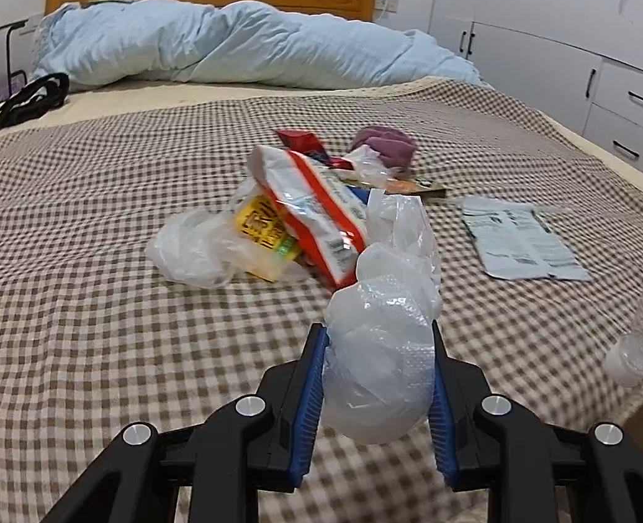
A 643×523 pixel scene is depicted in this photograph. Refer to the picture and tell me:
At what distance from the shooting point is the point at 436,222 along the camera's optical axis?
40.1 cm

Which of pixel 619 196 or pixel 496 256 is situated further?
pixel 619 196

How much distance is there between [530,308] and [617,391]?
110 mm

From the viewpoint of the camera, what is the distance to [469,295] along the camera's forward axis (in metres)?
0.300

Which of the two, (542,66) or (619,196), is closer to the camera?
(619,196)

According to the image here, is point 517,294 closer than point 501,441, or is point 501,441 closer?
point 501,441

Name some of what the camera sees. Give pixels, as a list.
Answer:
- crumpled clear plastic bag (379, 355)

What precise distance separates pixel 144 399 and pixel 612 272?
17.86 inches

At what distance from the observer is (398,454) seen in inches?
7.37

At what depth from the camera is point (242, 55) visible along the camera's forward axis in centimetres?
84.4

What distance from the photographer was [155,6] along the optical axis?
90.4 centimetres

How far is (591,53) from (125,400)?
165.3 centimetres

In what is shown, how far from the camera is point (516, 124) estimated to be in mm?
790

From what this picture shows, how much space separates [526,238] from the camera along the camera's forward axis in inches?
15.03

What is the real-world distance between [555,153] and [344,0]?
1605mm

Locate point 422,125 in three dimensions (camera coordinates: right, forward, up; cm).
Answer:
(19.2, 69.1, 26.5)

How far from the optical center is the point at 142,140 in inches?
22.45

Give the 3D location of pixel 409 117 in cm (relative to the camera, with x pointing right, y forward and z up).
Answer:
(17.9, 74.2, 30.0)
